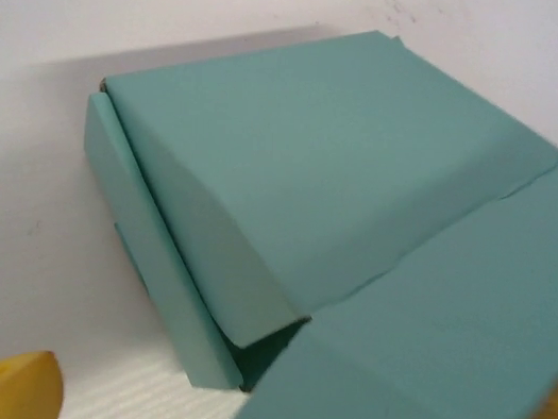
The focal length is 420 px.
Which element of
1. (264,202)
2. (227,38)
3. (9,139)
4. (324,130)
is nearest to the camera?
(264,202)

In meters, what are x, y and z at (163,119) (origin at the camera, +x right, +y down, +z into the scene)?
(-0.032, -0.025, 0.115)

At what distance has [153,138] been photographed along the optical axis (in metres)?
0.112

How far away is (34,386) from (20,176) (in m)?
0.095

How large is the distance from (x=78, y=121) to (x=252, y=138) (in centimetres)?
8.8

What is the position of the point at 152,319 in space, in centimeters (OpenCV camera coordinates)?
(-4.9, 4.2, 15.7)

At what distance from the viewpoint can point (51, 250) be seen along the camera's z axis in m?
0.146

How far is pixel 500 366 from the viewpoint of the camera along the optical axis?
75 mm

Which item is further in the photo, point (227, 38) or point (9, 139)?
point (227, 38)

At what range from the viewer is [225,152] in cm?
11.1

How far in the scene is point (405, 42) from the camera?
28.6 centimetres

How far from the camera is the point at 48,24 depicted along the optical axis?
0.168 meters

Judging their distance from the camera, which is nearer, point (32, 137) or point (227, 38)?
point (32, 137)

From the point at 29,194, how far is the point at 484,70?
1.045 ft

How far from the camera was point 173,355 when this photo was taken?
157 millimetres

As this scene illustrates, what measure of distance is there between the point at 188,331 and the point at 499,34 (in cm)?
35.4

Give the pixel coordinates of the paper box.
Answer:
[323, 165]

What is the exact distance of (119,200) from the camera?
0.461 ft
